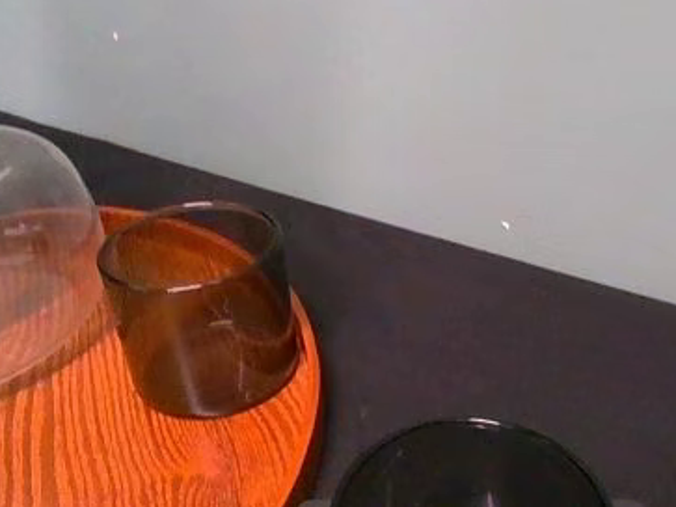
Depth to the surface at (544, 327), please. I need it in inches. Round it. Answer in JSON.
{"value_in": 13}
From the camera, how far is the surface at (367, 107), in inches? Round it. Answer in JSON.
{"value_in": 16}
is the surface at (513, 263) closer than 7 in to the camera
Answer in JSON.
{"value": false}
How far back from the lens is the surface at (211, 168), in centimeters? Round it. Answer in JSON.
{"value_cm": 51}
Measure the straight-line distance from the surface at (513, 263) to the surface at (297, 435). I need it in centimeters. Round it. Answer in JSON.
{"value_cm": 16}
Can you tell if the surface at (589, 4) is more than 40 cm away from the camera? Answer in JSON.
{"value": false}
